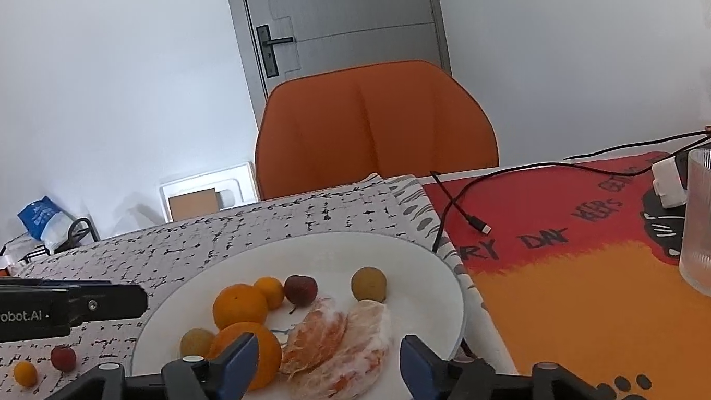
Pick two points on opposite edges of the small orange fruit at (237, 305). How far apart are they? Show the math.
Real size ≈ 3.9 cm
Edges: (212, 309), (266, 301)
Size in the image = √((266 − 212)² + (309 − 301)²) = 55 px
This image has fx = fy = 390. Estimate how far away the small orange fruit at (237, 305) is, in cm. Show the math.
Distance = focal length × real size ÷ size in the image = 390 × 3.9 ÷ 55 = 27.7 cm
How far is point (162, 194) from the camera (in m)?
1.77
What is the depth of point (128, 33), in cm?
143.8
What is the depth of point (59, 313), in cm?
12.8
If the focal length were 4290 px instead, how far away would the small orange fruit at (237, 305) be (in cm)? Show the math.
Distance = focal length × real size ÷ size in the image = 4290 × 3.9 ÷ 55 = 304.2 cm
